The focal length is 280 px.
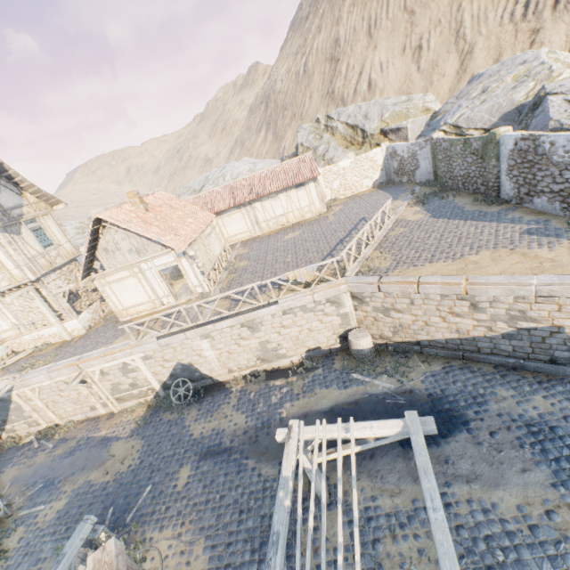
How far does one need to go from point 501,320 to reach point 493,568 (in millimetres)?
6413

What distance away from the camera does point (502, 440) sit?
8.05 m

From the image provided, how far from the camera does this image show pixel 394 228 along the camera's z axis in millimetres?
15469

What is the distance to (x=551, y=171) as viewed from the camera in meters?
10.8

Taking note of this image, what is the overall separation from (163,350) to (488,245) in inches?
573

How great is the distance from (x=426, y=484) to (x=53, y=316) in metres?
19.7

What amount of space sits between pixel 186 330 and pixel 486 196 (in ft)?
54.5

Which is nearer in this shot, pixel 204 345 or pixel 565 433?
pixel 565 433

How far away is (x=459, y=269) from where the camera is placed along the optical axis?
33.3 feet

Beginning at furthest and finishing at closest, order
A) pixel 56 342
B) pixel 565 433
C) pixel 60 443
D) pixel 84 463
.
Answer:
1. pixel 56 342
2. pixel 60 443
3. pixel 84 463
4. pixel 565 433

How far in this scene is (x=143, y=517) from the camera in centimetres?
956

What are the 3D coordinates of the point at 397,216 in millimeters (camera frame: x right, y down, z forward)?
(6640, -4016, 16797)

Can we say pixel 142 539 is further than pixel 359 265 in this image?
No

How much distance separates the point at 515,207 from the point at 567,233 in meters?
3.62

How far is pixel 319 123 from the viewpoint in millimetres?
31578

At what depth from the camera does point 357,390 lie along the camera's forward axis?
11.1 m

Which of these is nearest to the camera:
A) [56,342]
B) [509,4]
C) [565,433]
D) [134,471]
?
[565,433]

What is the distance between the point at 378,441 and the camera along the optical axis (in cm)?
658

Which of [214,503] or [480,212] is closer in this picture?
[214,503]

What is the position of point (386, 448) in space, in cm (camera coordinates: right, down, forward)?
(318, 510, 889)

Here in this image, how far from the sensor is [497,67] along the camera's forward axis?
20734 millimetres

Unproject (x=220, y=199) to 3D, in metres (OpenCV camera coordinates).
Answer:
(-5.33, -7.02, 23.53)

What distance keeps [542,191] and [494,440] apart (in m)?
9.92
